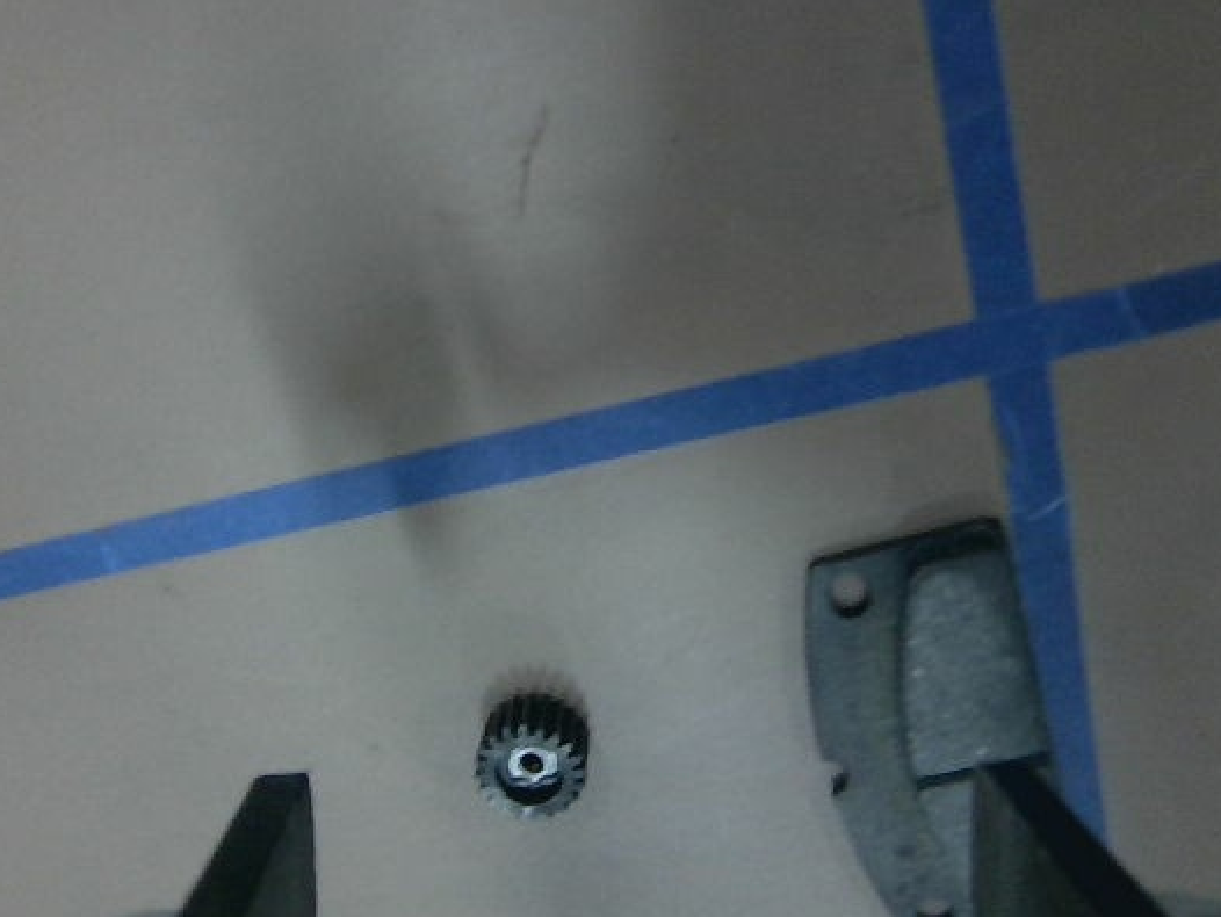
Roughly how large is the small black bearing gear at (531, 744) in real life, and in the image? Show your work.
Real span ≈ 2.3 cm
Edge pixels: (531, 692), (531, 816)
Span in the image = 816 − 692 = 124 px
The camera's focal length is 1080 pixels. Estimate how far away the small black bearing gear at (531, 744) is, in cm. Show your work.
Depth = focal length × real span ÷ span in the image = 1080 × 2.3 ÷ 124 = 20.0 cm
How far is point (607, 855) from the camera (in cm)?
22.2
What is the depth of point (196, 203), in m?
0.186
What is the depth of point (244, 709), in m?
0.218
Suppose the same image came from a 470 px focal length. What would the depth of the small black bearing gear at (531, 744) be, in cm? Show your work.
Depth = focal length × real span ÷ span in the image = 470 × 2.3 ÷ 124 = 8.7 cm
